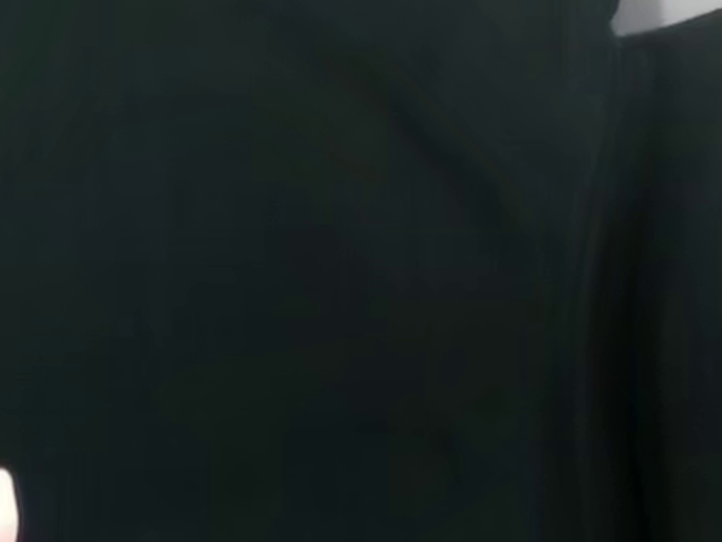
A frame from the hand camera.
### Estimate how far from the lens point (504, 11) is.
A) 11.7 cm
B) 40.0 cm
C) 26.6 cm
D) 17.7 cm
C

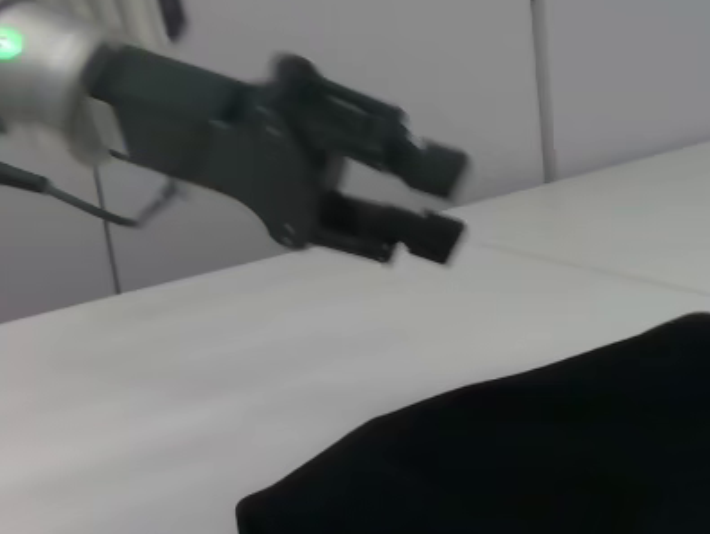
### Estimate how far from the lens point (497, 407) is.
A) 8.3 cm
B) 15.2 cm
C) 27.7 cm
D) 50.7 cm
D

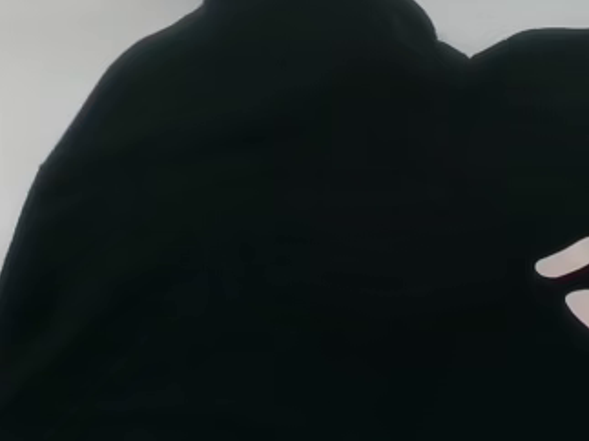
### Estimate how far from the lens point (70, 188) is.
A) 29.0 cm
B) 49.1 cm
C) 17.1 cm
B

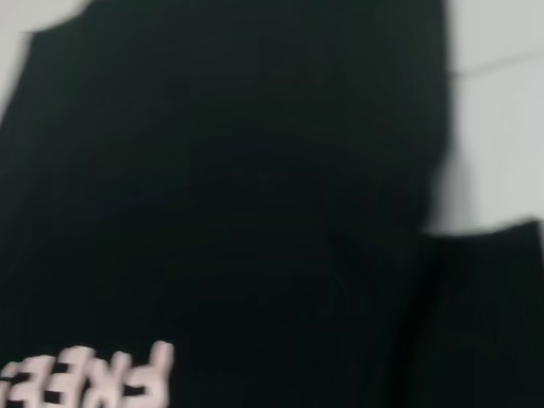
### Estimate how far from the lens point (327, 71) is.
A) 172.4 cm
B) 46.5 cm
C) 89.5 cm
B

